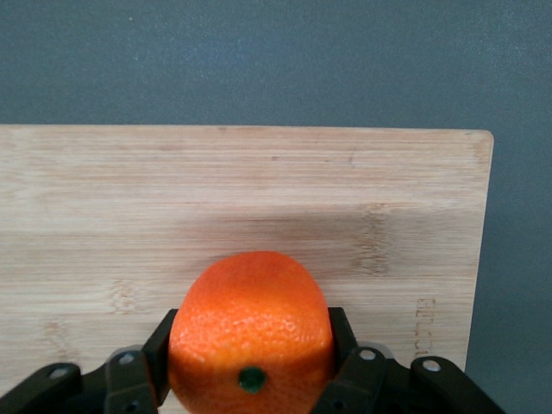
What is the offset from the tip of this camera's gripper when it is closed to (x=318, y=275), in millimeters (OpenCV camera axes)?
(30, -30, 4)

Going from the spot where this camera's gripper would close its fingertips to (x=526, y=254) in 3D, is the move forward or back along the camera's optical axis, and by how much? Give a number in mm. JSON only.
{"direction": "forward", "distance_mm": 21}

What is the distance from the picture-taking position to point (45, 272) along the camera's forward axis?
0.535 feet

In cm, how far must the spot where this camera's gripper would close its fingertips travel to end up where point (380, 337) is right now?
6.6

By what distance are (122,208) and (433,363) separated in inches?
5.63

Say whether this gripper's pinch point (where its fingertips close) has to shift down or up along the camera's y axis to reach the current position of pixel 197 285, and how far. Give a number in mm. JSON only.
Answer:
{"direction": "up", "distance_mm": 32}

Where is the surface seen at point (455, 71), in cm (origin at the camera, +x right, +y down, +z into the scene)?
(8.8, -7.0, 16.5)

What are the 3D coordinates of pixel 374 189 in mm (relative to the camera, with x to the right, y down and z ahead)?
(46, -10, 161)

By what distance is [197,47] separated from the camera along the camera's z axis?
6.20 inches

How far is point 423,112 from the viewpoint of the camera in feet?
0.551

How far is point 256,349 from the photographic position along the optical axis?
0.378ft

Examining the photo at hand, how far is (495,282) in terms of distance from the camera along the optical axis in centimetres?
18.7

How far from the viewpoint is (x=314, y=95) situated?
0.538 ft

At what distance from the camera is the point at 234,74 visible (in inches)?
6.32

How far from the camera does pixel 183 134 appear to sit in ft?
0.504

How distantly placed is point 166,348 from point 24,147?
112 mm

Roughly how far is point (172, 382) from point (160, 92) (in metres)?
0.127

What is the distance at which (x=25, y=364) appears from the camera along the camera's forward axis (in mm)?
173

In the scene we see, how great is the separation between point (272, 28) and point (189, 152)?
2.78 inches

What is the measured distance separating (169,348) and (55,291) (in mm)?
83

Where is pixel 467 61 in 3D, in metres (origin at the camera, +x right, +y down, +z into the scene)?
(0.094, -0.074, 0.165)

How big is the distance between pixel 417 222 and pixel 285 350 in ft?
0.303
